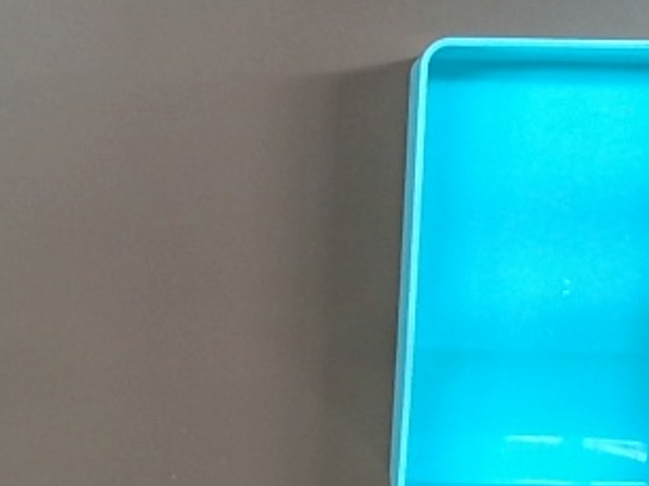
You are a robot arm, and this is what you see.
the surface at (163, 146) / the surface at (228, 304) distance	11.6 centimetres
distance camera to the surface at (525, 181)	54.7 centimetres
the surface at (163, 146) camera range	53.1 centimetres
the surface at (228, 304) depth estimate	55.7 centimetres
